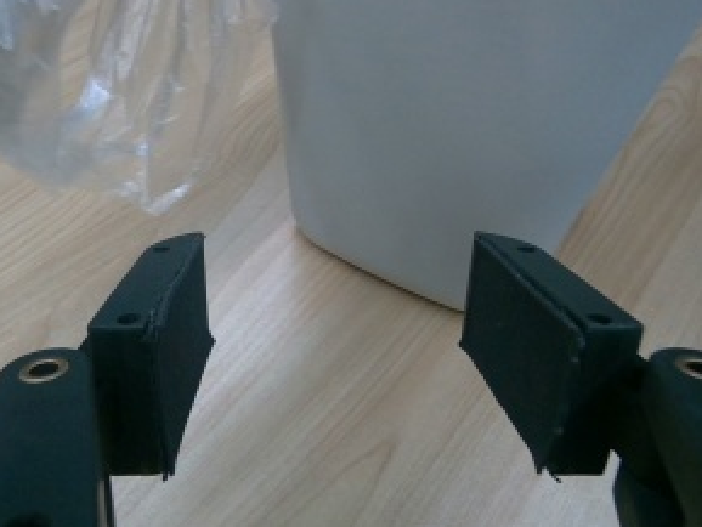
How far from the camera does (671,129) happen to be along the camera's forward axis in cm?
28.7

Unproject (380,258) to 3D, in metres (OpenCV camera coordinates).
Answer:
(0.011, -0.002, 0.204)

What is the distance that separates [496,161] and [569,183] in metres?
0.021

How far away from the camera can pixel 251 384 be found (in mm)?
185

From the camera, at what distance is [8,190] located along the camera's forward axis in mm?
239

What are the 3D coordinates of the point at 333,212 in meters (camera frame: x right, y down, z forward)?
(-0.007, -0.019, 0.196)

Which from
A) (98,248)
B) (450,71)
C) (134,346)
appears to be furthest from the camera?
(98,248)

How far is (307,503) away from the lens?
0.162m

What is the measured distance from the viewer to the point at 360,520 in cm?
16.1

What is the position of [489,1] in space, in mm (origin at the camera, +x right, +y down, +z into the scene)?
(30, -57, 118)

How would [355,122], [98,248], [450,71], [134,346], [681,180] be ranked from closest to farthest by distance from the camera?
1. [134,346]
2. [450,71]
3. [355,122]
4. [98,248]
5. [681,180]

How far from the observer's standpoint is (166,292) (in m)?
0.086

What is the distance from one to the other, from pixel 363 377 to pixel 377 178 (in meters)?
0.071

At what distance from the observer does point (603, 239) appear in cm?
23.7

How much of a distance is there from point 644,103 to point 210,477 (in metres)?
0.159

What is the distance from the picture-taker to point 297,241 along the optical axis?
22.8cm

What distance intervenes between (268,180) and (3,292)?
12.5 centimetres

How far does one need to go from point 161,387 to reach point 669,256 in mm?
223

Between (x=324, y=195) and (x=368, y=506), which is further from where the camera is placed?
(x=324, y=195)

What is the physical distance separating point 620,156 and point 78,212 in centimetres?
26.1

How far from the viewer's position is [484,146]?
0.147 m

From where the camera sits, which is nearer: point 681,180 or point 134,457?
point 134,457

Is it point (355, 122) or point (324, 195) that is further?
point (324, 195)
